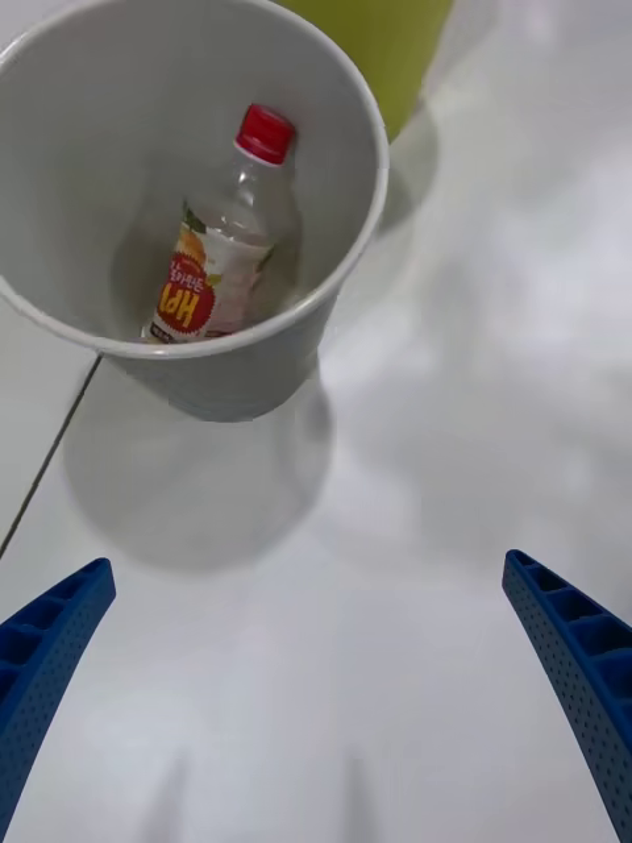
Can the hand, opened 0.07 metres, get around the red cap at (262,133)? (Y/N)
Y

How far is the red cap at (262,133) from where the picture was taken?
12.1 inches

